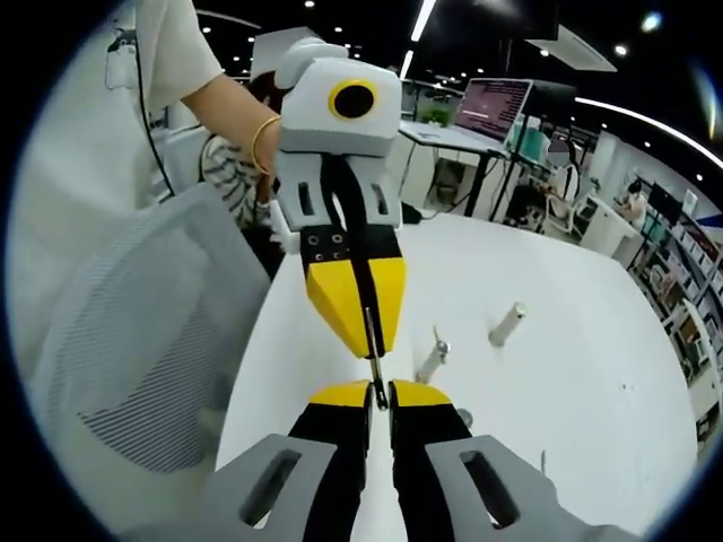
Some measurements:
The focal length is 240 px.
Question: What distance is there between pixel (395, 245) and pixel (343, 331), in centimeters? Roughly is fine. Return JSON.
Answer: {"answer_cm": 5}

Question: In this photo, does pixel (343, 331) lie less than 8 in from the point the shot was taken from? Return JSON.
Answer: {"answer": true}

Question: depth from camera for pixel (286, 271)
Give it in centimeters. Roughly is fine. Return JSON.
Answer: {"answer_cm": 33}

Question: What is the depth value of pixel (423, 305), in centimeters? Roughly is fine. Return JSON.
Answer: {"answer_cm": 31}

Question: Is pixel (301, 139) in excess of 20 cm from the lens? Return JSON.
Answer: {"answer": false}

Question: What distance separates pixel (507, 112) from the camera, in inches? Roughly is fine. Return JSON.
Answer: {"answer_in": 18}

